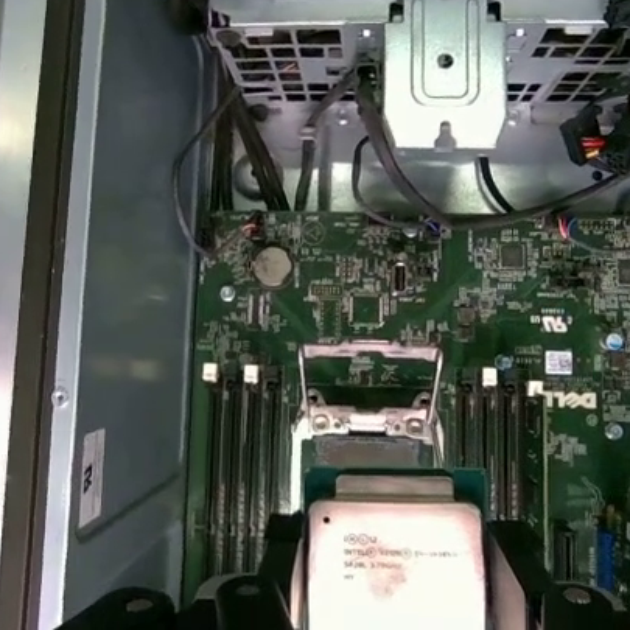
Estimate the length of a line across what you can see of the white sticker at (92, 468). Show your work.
Actual size ≈ 3.1 cm
Opposite edges: (89, 524), (94, 432)
Size in pixels = √((94 - 89)² + (524 - 432)²) = 92 px
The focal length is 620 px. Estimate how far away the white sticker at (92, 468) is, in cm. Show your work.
Depth = focal length × actual size / size in pixels = 620 × 3.1 / 92 = 20.9 cm
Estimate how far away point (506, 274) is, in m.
0.313
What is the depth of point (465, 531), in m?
0.139
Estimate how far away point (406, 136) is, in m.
0.241
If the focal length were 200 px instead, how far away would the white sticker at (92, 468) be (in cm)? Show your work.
Depth = focal length × actual size / size in pixels = 200 × 3.1 / 92 = 6.7 cm
